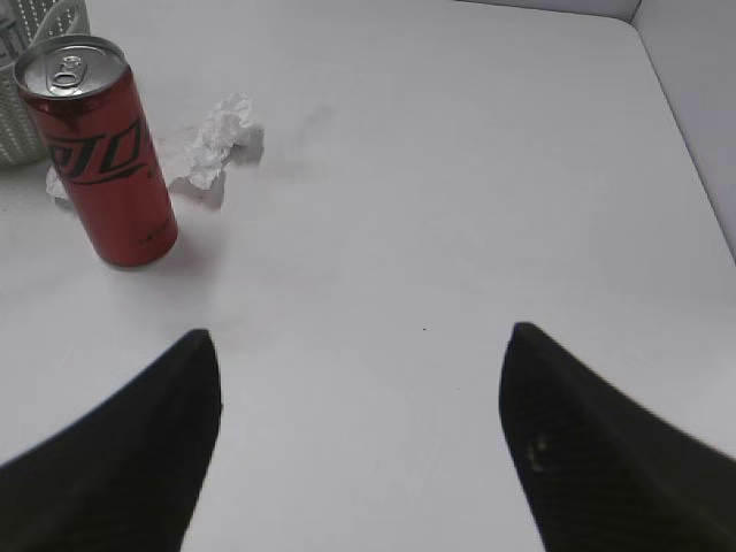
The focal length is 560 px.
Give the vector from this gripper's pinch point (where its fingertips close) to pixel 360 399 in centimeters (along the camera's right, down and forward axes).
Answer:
(-0.5, 6.1, 21.8)

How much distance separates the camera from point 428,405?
0.340 m

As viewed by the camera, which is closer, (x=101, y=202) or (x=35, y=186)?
(x=101, y=202)

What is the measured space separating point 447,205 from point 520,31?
0.286 metres

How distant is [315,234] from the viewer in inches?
16.47

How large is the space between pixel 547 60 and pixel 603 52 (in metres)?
0.068

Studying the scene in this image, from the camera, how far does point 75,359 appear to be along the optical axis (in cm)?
34.2

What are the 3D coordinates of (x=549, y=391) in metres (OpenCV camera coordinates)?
(0.030, 0.023, 0.096)

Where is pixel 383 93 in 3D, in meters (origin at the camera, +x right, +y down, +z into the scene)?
(0.012, -0.152, 0.533)

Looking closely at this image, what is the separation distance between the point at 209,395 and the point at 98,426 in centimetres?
3.1

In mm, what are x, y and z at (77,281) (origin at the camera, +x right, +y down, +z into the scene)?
(-194, 17, 377)

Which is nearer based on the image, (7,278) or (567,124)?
(7,278)

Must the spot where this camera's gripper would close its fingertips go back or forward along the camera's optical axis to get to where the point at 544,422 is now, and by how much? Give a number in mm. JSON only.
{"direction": "back", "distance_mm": 22}

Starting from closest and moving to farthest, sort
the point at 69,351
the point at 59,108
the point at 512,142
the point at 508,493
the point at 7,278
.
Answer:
1. the point at 59,108
2. the point at 508,493
3. the point at 69,351
4. the point at 7,278
5. the point at 512,142

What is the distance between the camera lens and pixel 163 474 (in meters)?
0.091

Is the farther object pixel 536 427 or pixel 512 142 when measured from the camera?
pixel 512 142

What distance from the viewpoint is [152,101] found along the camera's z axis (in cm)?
49.8

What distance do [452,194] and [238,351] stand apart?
0.211 metres

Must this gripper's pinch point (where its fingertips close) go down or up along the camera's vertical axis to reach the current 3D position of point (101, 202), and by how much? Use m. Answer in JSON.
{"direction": "up", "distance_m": 0.056}

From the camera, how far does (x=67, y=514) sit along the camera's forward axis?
0.062 metres

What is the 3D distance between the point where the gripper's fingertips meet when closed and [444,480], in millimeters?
220

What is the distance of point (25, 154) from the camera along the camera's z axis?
0.432 meters

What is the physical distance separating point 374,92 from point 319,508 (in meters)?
0.370

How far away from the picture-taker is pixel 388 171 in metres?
0.466

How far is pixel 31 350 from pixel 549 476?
1.119 feet

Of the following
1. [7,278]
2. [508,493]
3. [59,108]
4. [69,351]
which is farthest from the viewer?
[7,278]

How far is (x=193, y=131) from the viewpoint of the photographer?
1.545 ft
